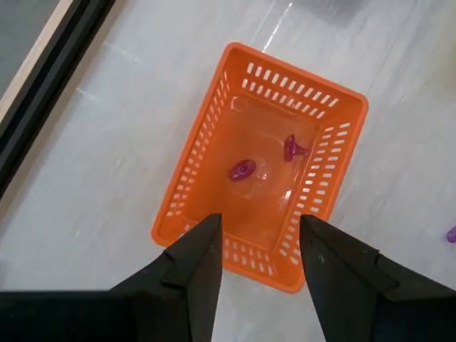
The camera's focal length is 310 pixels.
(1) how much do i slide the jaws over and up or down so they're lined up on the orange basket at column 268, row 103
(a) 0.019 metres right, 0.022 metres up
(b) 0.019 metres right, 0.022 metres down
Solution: (a)
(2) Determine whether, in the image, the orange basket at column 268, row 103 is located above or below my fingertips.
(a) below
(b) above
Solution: (b)
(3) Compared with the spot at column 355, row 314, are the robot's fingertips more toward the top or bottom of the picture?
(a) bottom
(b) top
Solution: (b)
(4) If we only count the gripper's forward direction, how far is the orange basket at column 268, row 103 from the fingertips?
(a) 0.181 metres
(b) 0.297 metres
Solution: (a)
